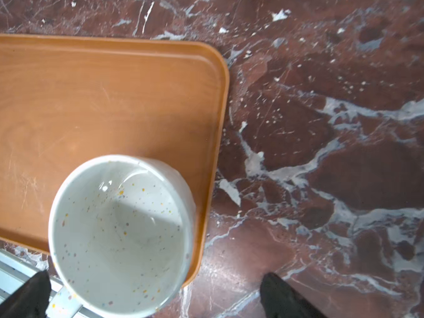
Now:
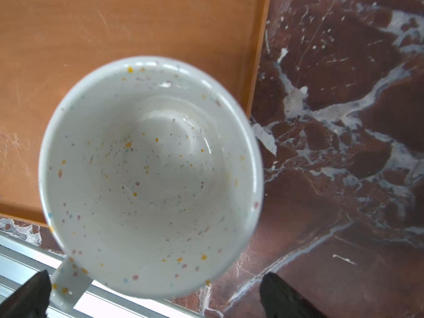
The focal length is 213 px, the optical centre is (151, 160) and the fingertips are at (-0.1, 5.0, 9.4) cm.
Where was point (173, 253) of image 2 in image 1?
[142, 286]
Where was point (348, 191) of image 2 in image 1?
[301, 239]
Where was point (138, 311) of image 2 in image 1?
out of view
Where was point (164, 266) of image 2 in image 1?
[133, 295]
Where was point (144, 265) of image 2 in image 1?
[119, 294]
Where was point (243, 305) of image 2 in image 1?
out of view
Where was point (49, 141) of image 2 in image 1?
[58, 201]
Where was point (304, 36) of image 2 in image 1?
[259, 113]
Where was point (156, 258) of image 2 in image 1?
[129, 289]
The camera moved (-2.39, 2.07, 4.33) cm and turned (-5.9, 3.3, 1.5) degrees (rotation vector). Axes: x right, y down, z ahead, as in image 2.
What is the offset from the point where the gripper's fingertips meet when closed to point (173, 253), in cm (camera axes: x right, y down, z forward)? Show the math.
Same point in image 1: (142, 286)
Lens distortion: small
With the camera's turn undone = (142, 286) rotated by (5.9, -3.3, -1.5) degrees = (133, 259)
Disparity in x = 133 - 173 = -40 px
Pixels from centre = 133 - 151 = -18 px
Depth = (focal length * move right - pixels from centre * move ahead) / disparity = (213 * (-2.39) - (-18) * 4.33) / (-40) = (-509.07 - (-77.94)) / (-40) = -431.13 / (-40) = 10.8 cm
Right of the camera ~ 1.1 cm
Down from the camera ~ 4.4 cm
From the fingertips = (right, down, depth) - fingertips = (1.1, 4.4, 10.8) - (-0.1, 5.0, 9.4) = (1.2, -0.6, 1.4) cm
Between the fingers? maybe
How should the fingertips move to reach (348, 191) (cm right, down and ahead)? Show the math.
Same point in image 1: (301, 239)
Lens distortion: small
With the camera's turn undone = (301, 239) rotated by (5.9, -3.3, -1.5) degrees = (281, 209)
Disparity in x = 281 - 348 = -67 px
Pixels from centre = 281 - 151 = 130 px
Depth = (focal length * move right - pixels from centre * move ahead) / disparity = (213 * (-2.39) - 130 * 4.33) / (-67) = (-509.07 - 562.9) / (-67) = -1071.97 / (-67) = 16.0 cm
Right of the camera ~ 14.8 cm
Down from the camera ~ 2.1 cm
From the fingertips = (right, down, depth) - fingertips = (14.8, 2.1, 16.0) - (-0.1, 5.0, 9.4) = (14.9, -2.9, 6.6) cm
Between the fingers? no
